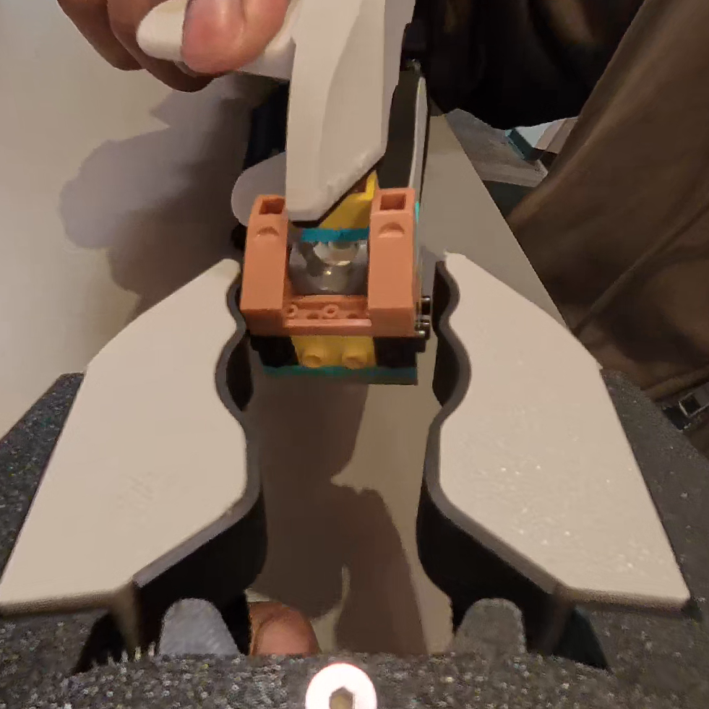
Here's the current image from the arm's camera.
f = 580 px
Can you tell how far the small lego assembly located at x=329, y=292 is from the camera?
11.5cm

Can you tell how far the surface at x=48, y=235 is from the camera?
21.1cm

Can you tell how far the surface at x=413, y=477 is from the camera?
20.8cm

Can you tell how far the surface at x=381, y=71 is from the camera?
10.9cm

